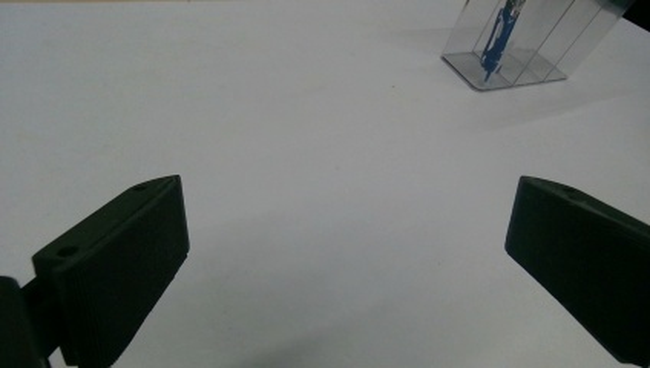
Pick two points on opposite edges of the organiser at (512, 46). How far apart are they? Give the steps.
Actual size: about 13.6 cm
Opposite edges: (446, 45), (597, 45)
Size in pixels = 597 - 446 = 151 px
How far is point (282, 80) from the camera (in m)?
0.253
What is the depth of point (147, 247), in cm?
7.2
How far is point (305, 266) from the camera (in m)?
0.162
